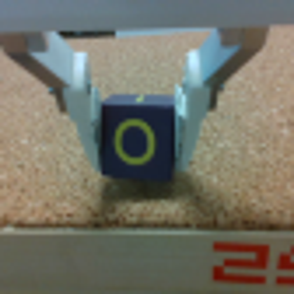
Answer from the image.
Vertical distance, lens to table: 4.2 inches
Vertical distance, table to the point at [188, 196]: 0.0 inches
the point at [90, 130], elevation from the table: 1.4 inches
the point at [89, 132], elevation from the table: 1.3 inches
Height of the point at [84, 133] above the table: 1.3 inches
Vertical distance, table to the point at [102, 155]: 0.6 inches
